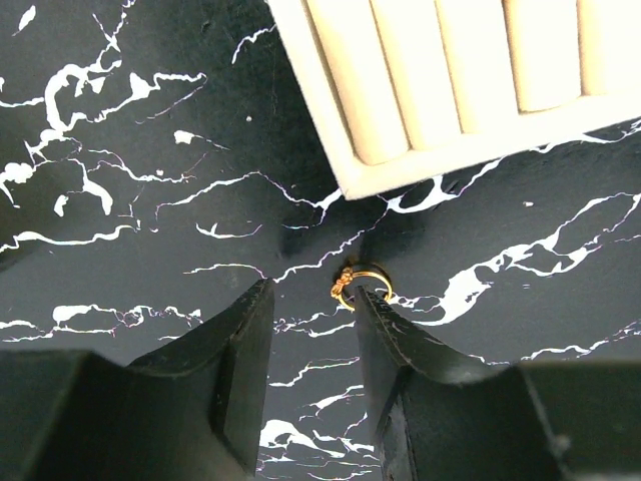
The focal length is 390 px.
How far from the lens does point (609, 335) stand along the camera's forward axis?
0.515 ft

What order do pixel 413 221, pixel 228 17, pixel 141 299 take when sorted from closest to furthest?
1. pixel 228 17
2. pixel 413 221
3. pixel 141 299

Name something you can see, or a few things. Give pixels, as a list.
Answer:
- gold ring (363, 284)

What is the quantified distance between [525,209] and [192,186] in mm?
122

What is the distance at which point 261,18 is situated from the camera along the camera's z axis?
11.6 centimetres

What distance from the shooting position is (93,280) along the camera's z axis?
18.3 cm

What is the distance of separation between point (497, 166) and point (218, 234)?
0.351 ft

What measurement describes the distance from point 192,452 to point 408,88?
99mm

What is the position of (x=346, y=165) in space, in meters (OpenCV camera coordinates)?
(0.007, -0.022, 0.108)

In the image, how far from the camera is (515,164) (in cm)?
12.8

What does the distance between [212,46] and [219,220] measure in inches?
2.48

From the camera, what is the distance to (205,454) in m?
0.066

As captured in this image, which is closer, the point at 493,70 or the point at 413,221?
the point at 493,70

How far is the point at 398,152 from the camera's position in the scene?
115 millimetres

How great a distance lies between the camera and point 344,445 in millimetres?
222

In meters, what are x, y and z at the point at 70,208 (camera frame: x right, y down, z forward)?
(-0.106, -0.015, 0.163)

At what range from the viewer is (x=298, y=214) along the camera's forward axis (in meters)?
0.149

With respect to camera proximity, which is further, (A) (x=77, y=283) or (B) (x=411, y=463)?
(A) (x=77, y=283)
